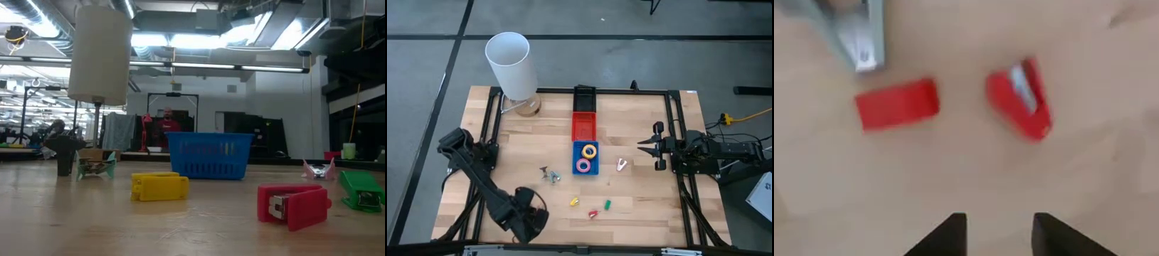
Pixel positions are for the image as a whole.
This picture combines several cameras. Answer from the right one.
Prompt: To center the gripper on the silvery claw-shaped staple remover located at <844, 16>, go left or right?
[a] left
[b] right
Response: [a]

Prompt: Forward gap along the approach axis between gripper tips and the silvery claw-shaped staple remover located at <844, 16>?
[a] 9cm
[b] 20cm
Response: [a]

